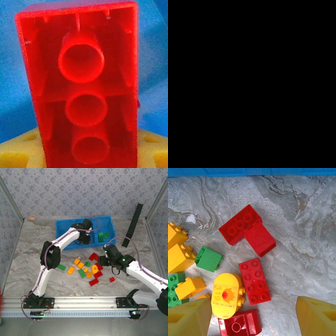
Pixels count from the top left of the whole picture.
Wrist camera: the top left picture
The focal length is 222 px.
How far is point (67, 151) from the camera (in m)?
0.075
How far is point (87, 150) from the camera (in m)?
0.074
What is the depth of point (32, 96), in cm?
6.7
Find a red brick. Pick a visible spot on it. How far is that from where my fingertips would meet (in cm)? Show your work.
Where the fingertips would meet: at (90, 142), depth ≈ 9.3 cm
Red brick: at (85, 104), depth ≈ 7.5 cm
Forward = object depth - fingertip depth = 7.5 - 9.3 = -1.8 cm
Right of the fingertips ≈ -0.2 cm
Down from the fingertips ≈ -2.0 cm
Total distance = √(forward² + right² + down²) = √((-1.8)² + (-0.2)² + (-2.0)²) = 2.7 cm
